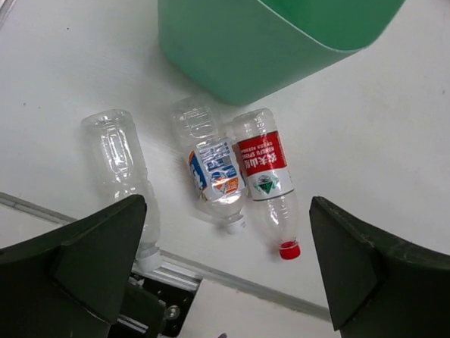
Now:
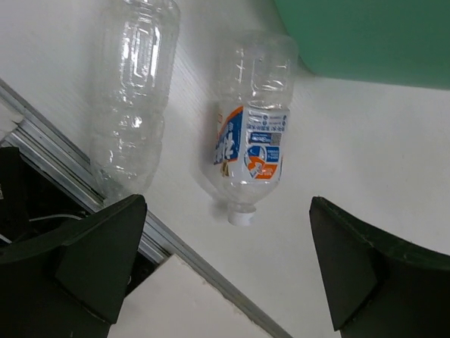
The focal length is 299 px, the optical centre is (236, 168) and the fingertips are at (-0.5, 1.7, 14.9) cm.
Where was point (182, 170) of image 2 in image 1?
[181, 213]
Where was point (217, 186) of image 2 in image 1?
[209, 212]
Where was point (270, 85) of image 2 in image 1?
[203, 129]
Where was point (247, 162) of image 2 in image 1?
[215, 185]
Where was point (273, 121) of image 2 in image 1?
[219, 150]
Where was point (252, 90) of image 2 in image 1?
[194, 137]
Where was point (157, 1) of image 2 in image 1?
[113, 115]
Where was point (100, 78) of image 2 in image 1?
[100, 175]
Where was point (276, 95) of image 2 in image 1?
[211, 133]
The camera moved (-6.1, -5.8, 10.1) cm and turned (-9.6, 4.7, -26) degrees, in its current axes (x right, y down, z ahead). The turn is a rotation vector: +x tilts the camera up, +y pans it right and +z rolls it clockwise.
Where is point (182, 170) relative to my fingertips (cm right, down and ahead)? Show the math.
Match in image 1: (181, 213)
Lens distortion: small
With the camera's turn undone = (181, 213) rotated by (9.6, -4.7, 26) degrees = (153, 130)
Shift in y = 130 - 170 = -40 px
Pixels from centre = 130 - 168 = -38 px
Depth = (focal length * move down - pixels from centre * move ahead) / shift = (299 * (-5.8) - (-38) * 10.1) / (-40) = (-1734.2 - (-383.8)) / (-40) = -1350.4 / (-40) = 33.8 cm
Right of the camera = (x - centre x) * depth / focal length = (182 - 236) * 33.8 / 299 = -6.1 cm
Down from the camera = (y - centre y) * depth / focal length = (170 - 168) * 33.8 / 299 = 0.2 cm
Offset = (right, down, depth) - fingertips = (-6.1, 0.2, 33.8) - (-0.5, 1.7, 14.9) = (-5.6, -1.5, 18.9) cm
Between the fingers? no
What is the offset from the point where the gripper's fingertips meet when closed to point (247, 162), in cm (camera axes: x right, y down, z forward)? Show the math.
Match in image 1: (215, 185)
Lens distortion: small
With the camera's turn undone = (215, 185) rotated by (9.6, -4.7, 26) degrees = (197, 120)
Shift in x = 197 - 247 = -50 px
Pixels from centre = 197 - 236 = -39 px
Depth = (focal length * move right - pixels from centre * move ahead) / shift = (299 * (-6.1) - (-39) * 10.1) / (-50) = (-1823.9 - (-393.9)) / (-50) = -1430 / (-50) = 28.6 cm
Right of the camera = (x - centre x) * depth / focal length = (247 - 236) * 28.6 / 299 = 1.1 cm
Down from the camera = (y - centre y) * depth / focal length = (162 - 168) * 28.6 / 299 = -0.6 cm
Offset = (right, down, depth) - fingertips = (1.1, -0.6, 28.6) - (-0.5, 1.7, 14.9) = (1.6, -2.3, 13.7) cm
Between the fingers? no
